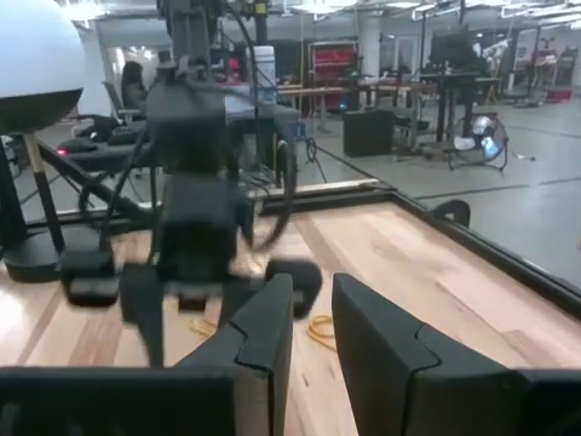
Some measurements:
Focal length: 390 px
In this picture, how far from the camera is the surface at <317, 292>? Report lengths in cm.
approximately 29.4 centimetres
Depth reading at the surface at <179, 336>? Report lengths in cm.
approximately 42.5 centimetres
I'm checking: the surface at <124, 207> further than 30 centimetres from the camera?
yes
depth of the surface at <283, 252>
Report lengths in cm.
approximately 61.7 centimetres
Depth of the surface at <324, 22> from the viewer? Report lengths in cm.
approximately 461.8 centimetres
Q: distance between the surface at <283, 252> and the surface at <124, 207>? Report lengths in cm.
approximately 32.8 centimetres
